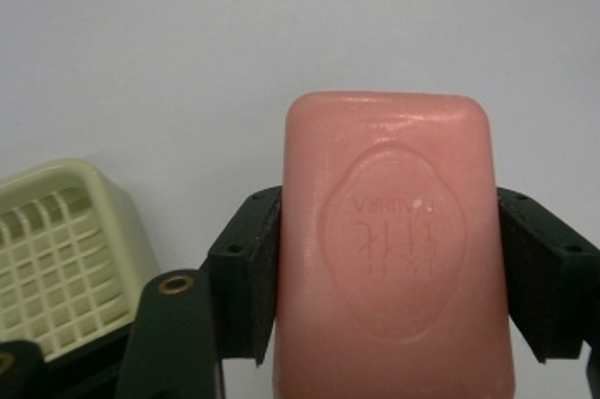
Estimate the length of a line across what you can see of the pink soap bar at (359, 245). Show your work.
Physical span ~ 4.4 cm
Edge pixels: (281, 245), (499, 245)
Apparent span = 499 - 281 = 218 px
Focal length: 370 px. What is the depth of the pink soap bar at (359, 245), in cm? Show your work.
Distance = focal length * physical span / apparent span = 370 * 4.4 / 218 = 7.5 cm
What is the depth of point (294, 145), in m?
0.078
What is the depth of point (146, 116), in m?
0.232
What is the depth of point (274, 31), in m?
0.274
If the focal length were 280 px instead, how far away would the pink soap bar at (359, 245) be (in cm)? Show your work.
Distance = focal length * physical span / apparent span = 280 * 4.4 / 218 = 5.7 cm
